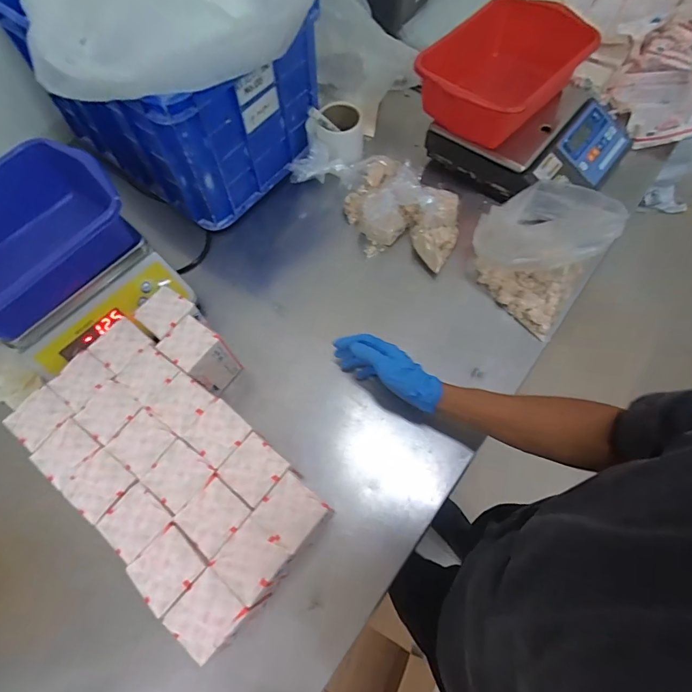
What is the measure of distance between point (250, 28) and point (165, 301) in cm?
41.0

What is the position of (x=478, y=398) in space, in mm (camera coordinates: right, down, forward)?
(174, 70, 534)

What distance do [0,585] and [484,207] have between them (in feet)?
3.243

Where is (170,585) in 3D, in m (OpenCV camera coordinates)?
(-0.193, 0.262, 0.436)

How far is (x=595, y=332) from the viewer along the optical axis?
2135mm

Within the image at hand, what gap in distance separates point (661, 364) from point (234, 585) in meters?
2.326

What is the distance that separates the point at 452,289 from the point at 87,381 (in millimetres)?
601

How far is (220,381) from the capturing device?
25.47 inches

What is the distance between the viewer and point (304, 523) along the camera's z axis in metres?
0.458

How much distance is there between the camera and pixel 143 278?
2.107 ft

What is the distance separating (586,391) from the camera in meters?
2.167

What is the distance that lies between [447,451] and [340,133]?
24.66 inches

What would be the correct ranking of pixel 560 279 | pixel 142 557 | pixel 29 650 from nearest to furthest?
pixel 142 557
pixel 29 650
pixel 560 279

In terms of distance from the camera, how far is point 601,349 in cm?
212.9

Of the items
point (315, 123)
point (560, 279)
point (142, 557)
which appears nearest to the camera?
point (142, 557)

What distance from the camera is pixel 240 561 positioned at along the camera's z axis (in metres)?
0.444

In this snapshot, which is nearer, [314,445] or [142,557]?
[142,557]

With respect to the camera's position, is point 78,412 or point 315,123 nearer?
point 78,412

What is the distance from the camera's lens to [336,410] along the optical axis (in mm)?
639

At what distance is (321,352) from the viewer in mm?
679

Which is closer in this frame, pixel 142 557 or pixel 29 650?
pixel 142 557

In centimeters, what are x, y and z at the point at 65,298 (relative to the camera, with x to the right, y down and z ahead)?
(-42.6, -7.2, 60.5)

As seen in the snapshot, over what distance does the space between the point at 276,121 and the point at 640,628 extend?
32.59 inches
